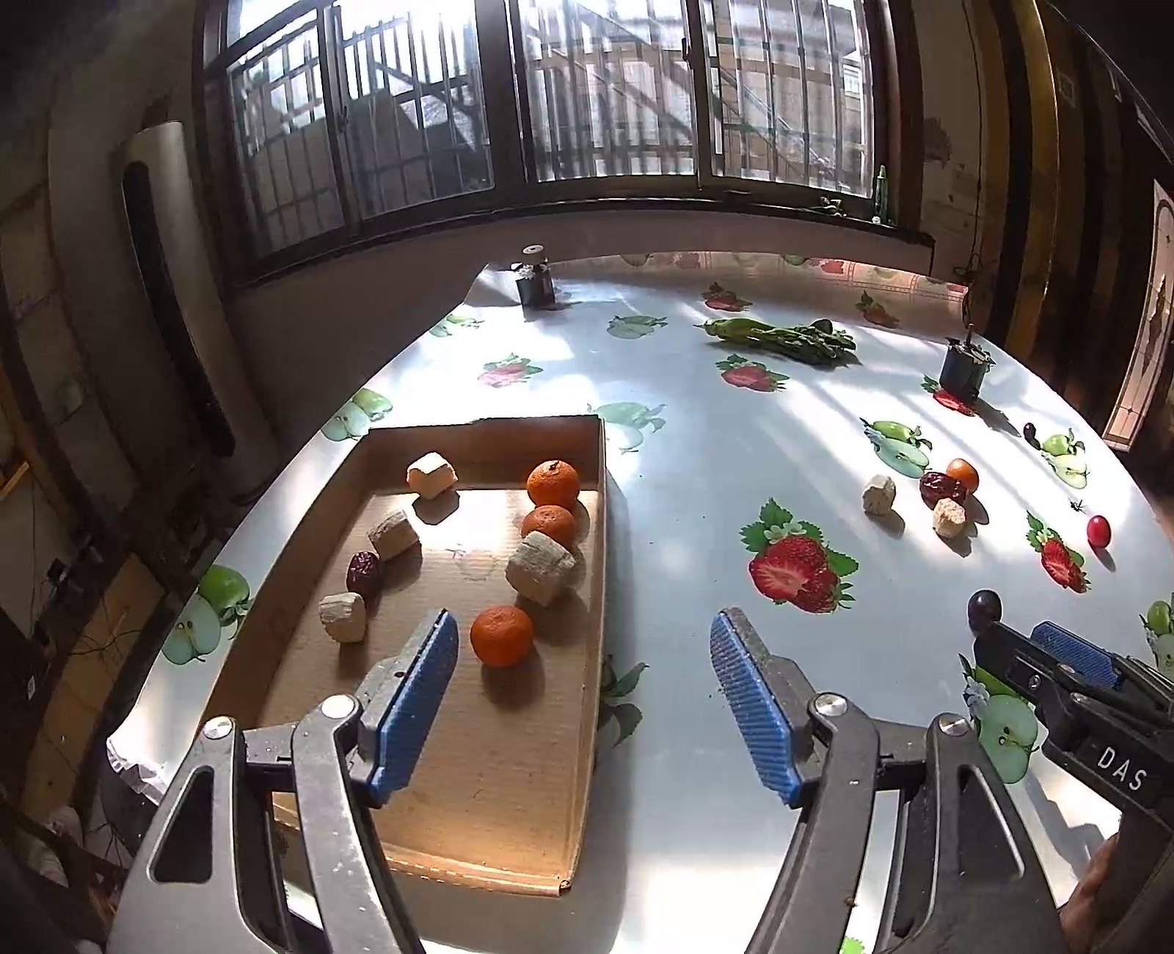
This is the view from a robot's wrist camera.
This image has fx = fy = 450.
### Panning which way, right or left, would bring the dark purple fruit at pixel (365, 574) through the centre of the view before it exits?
left

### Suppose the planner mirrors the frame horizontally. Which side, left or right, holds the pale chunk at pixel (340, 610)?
right

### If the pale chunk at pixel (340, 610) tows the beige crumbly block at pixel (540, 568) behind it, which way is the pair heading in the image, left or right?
left

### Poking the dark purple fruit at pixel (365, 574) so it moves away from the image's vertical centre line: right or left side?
right

